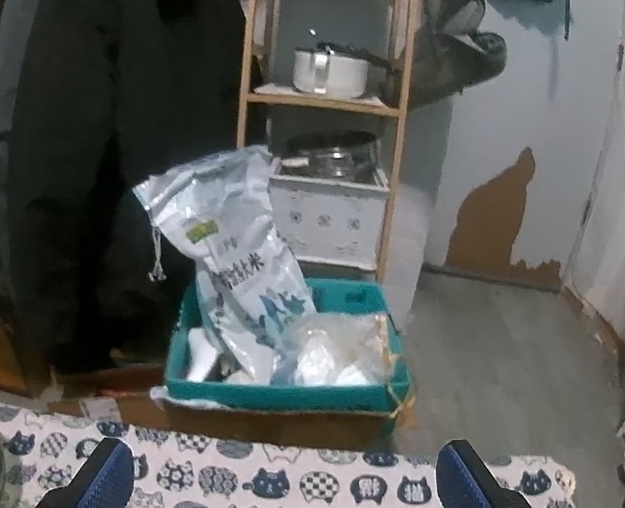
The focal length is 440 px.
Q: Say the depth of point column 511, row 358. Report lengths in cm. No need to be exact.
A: 129 centimetres
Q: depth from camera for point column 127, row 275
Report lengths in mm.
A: 703 millimetres
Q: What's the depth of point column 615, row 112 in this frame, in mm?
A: 1389 millimetres
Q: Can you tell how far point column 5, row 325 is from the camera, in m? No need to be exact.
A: 0.79 metres
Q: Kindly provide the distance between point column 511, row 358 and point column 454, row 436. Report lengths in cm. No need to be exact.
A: 44 centimetres
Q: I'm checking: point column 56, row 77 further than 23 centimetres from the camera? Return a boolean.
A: true
